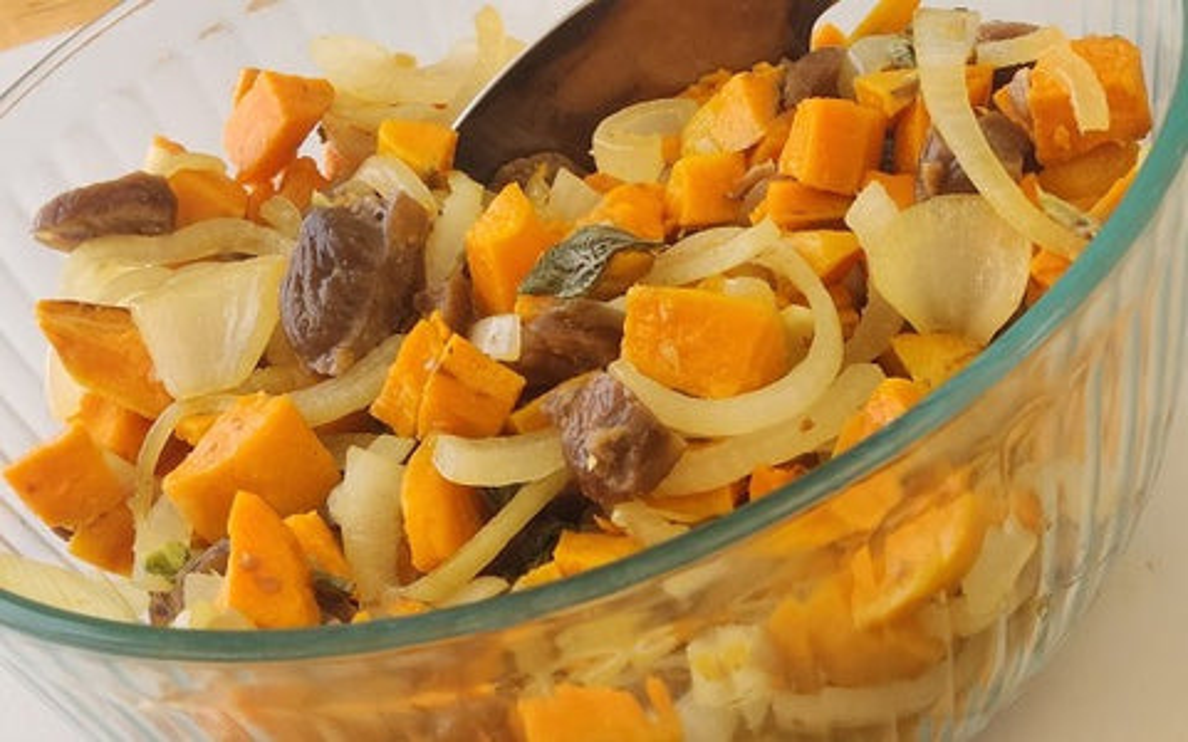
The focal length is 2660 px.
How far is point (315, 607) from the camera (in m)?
0.40
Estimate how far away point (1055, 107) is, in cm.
41.5
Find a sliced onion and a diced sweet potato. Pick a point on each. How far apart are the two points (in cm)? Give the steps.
Sliced onion: at (773, 439), depth ≈ 39.1 cm
Diced sweet potato: at (251, 466), depth ≈ 41.9 cm
Gap across the image ≈ 8.1 cm
Depth gap = 41.9 − 39.1 = 2.8 cm
Distance = √(gap across the image² + depth gap²) = √(8.1² + 2.8²) = 8.6 cm
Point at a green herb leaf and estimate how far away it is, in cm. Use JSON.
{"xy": [580, 260], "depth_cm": 42.3}
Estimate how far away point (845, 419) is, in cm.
39.2
